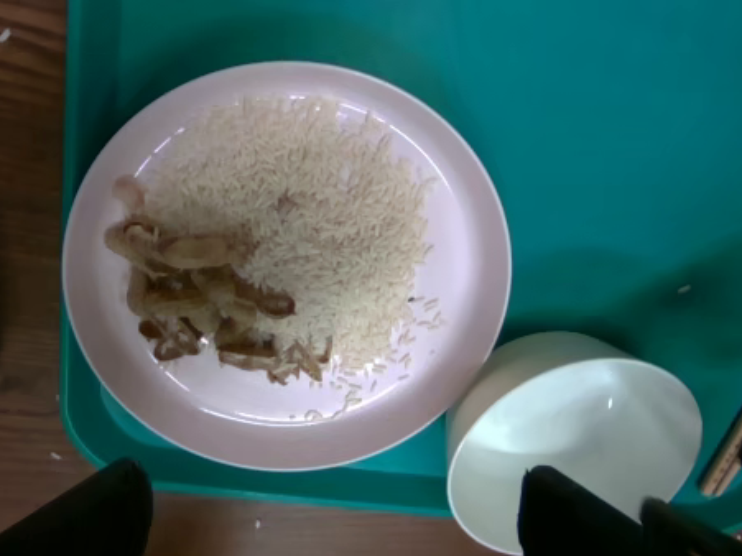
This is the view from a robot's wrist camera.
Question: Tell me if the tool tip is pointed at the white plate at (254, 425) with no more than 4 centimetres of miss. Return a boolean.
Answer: false

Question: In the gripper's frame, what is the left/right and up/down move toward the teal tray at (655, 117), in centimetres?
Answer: To line the gripper up with the teal tray at (655, 117) in its own frame, it should move 13.7 centimetres right and 4.2 centimetres up.

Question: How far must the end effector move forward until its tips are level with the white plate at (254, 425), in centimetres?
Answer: Still 14.0 centimetres.

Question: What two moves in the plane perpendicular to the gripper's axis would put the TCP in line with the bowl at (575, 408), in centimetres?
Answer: The alignment correction needed for the bowl at (575, 408) in the gripper's frame is 12.7 centimetres right and 10.6 centimetres down.

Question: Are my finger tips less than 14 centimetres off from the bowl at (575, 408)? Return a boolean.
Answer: false

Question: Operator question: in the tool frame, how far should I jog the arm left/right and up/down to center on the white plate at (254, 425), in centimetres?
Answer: It's 4.1 centimetres left and 10.1 centimetres down in the gripper's frame.

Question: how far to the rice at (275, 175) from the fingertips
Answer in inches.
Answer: 5.7 inches in a straight line.

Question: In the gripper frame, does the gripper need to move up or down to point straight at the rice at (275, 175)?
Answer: To aim directly at the rice at (275, 175), the end effector must shift, in its own frame, up.

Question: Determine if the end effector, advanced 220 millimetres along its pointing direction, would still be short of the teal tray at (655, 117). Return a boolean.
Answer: false

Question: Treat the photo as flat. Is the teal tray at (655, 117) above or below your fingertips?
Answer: In the photo, the teal tray at (655, 117) is above the fingertips.

